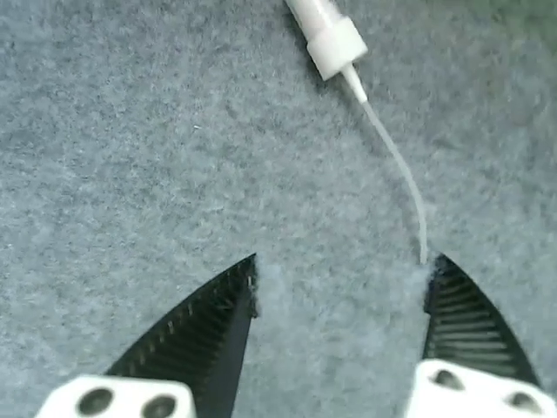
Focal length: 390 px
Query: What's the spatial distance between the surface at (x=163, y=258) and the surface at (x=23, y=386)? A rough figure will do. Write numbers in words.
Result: four inches
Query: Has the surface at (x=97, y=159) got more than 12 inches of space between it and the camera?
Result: no
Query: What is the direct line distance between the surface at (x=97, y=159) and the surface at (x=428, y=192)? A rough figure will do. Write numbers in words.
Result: seven inches
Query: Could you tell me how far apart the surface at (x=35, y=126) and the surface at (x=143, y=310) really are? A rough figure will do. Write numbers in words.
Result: four inches
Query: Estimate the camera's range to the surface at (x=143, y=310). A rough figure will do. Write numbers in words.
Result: eight inches
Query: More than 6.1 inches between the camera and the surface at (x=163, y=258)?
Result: yes
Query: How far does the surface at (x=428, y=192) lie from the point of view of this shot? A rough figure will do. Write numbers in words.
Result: eight inches
